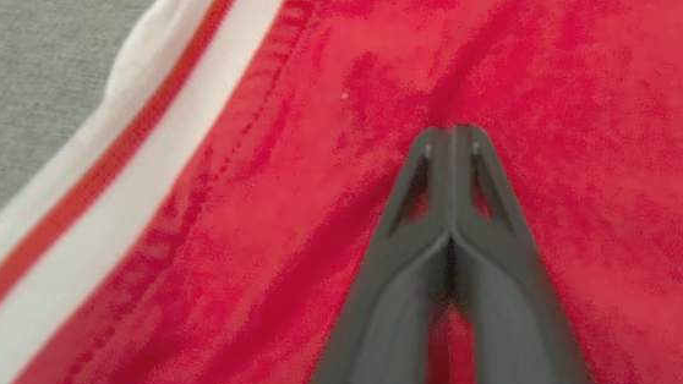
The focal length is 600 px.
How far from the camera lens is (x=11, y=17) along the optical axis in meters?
0.18

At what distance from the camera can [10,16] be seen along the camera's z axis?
18.5cm

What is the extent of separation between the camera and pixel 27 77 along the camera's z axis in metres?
0.17

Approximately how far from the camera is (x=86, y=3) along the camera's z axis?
0.581 ft

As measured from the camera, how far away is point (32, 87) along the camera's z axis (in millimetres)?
165
